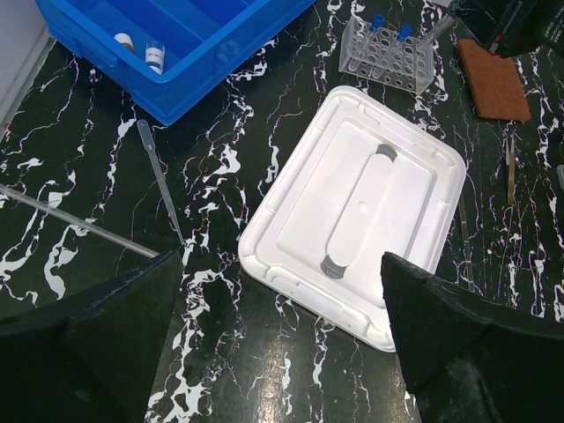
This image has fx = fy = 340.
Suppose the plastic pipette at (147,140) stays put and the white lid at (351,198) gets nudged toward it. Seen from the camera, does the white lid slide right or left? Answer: Left
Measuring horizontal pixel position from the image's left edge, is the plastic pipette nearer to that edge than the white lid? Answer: Yes
